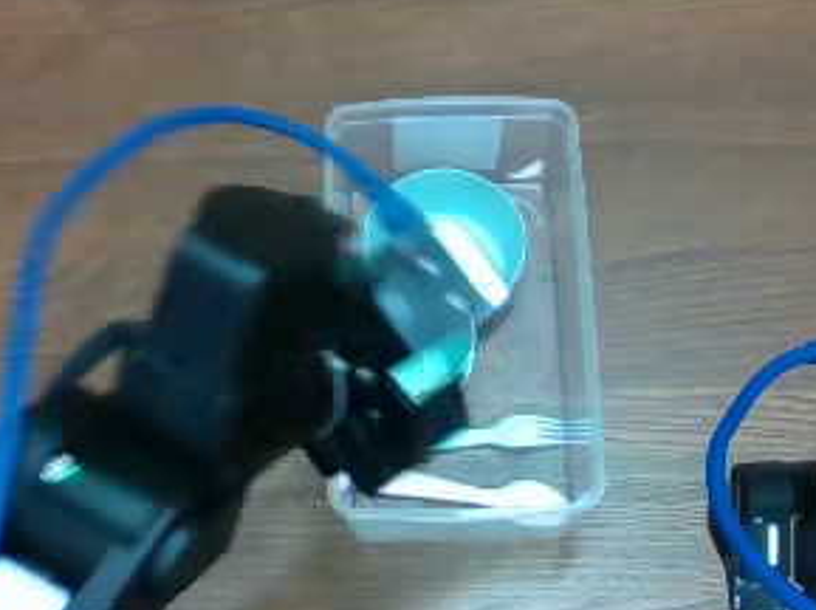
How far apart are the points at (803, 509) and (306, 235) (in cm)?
21.4
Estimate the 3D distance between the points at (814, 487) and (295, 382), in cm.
21.6
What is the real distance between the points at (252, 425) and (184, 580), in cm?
7.6
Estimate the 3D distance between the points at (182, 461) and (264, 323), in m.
0.060
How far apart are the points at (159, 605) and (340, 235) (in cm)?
15.4
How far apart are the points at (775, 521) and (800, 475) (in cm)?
2.1
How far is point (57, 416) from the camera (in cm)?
45.5
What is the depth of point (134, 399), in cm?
48.6
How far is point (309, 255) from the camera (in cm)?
46.7
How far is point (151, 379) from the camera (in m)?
0.480
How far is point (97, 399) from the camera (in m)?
0.493
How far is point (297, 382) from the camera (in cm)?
54.9
